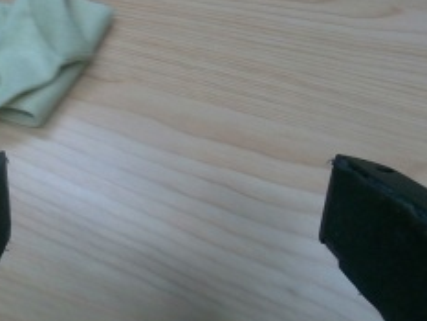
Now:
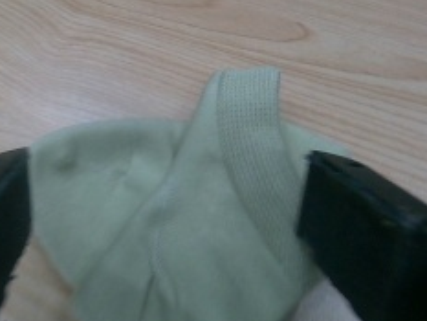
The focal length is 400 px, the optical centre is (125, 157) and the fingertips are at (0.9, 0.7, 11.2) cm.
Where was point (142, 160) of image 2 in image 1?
out of view
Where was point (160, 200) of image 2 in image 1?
out of view
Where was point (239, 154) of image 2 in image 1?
[38, 9]
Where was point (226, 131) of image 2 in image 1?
out of view
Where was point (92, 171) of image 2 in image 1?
out of view
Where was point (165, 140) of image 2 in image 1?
[1, 11]
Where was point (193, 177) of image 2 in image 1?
[14, 24]
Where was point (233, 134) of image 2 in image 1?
out of view
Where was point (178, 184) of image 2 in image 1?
[6, 29]
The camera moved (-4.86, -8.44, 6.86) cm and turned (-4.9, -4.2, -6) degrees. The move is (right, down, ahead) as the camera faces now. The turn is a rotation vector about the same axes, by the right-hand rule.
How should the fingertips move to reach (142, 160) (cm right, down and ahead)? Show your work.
In image 1: out of view, so can't triangulate
Depth ≈ 11.7 cm
Right of the camera = (x - centre x) × depth / focal length = (142 - 125) × 11.7 / 400 = 0.5 cm
Down from the camera = (y - centre y) × depth / focal length = (160 - 157) × 11.7 / 400 = 0.1 cm
Offset = (right, down, depth) - fingertips = (0.5, 0.1, 11.7) - (0.9, 0.7, 11.2) = (-0.4, -0.6, 0.5) cm
Between the fingers? maybe
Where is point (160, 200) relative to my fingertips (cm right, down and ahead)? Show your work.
In image 1: out of view, so can't triangulate
Depth ≈ 10.2 cm
Right of the camera = (x - centre x) × depth / focal length = (160 - 125) × 10.2 / 400 = 0.9 cm
Down from the camera = (y - centre y) × depth / focal length = (200 - 157) × 10.2 / 400 = 1.1 cm
Offset = (right, down, depth) - fingertips = (0.9, 1.1, 10.2) - (0.9, 0.7, 11.2) = (0.0, 0.4, -1.0) cm
Between the fingers? yes
